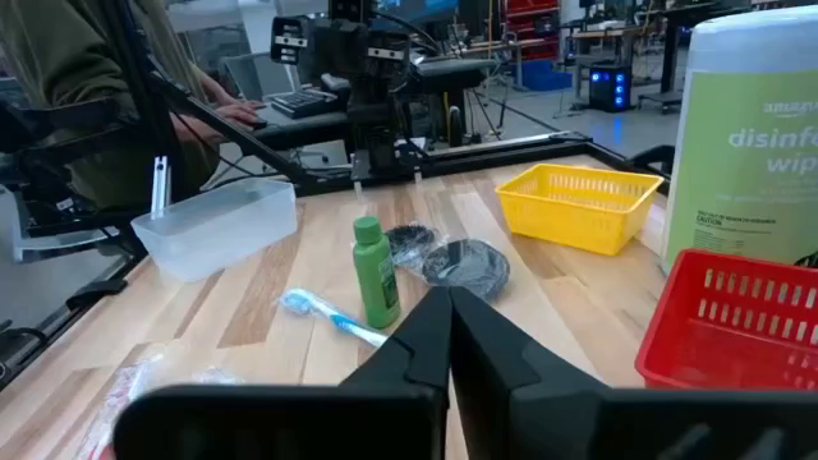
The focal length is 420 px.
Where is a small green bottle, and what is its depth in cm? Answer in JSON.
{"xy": [371, 253], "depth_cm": 34.3}
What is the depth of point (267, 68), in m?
3.193
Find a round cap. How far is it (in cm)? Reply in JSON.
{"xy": [367, 225], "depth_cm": 34.2}
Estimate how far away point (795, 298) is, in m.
0.284
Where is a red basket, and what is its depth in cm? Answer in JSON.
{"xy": [731, 337], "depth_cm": 30.3}
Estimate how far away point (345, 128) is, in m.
1.100
